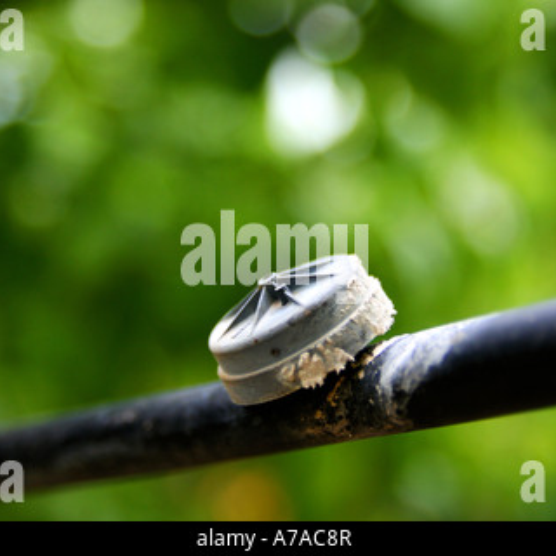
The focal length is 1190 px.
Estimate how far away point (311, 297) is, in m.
0.19
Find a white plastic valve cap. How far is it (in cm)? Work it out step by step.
Location: (299, 329)
Edge pixels: (219, 374), (379, 282)
Size in pixels = √((379 − 219)² + (374 − 282)²) = 185 px
Actual size ≈ 3.0 cm
Distance = focal length × actual size / size in pixels = 1190 × 3.0 / 185 = 19.3 cm
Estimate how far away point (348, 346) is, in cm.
19.3
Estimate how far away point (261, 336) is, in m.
0.19
